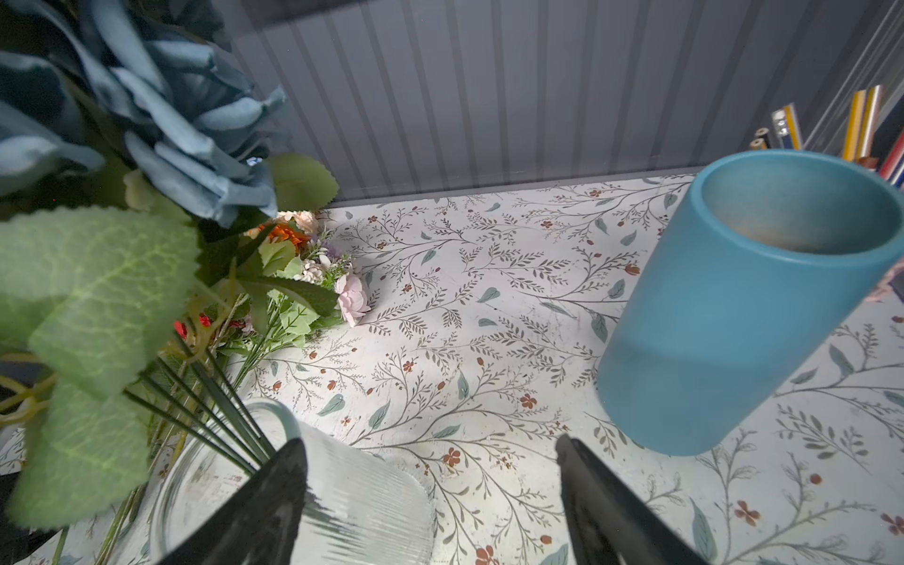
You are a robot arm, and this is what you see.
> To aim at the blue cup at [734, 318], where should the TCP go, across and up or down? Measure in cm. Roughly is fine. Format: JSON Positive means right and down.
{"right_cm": 14, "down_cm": -1}
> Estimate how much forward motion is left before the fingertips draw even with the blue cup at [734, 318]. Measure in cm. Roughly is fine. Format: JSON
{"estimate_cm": 6}
